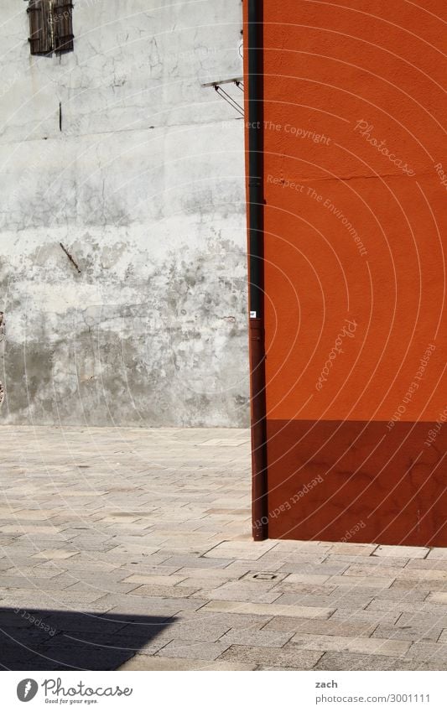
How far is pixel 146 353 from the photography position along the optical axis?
611 inches

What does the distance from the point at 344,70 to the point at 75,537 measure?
163 inches

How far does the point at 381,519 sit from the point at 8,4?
12624 millimetres

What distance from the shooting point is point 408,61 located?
23.3 ft

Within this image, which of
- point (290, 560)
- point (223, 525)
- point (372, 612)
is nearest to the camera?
point (372, 612)

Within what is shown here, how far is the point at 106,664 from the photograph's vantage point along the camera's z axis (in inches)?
186

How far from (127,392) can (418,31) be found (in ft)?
31.3

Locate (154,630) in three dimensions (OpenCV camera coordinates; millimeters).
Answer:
(-370, 1477, 5293)

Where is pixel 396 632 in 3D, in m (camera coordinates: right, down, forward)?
(0.91, 1.45, 5.16)

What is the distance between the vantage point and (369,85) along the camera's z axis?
7211mm

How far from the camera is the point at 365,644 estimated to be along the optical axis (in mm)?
4977

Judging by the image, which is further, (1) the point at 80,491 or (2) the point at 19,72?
(2) the point at 19,72

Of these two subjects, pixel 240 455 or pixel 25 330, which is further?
pixel 25 330

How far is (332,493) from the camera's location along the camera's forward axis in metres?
7.25

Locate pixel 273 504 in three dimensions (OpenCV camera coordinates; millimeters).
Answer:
(380, 1122, 7430)

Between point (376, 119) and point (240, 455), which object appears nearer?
point (376, 119)

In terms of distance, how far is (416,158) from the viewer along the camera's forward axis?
23.3ft

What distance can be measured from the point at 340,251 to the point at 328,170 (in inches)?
23.9

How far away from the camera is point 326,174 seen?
727 cm

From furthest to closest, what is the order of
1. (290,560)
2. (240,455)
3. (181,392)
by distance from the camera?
(181,392), (240,455), (290,560)

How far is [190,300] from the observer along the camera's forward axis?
15.3 m

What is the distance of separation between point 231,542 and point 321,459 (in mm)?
932

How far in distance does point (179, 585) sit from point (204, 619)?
0.78 m
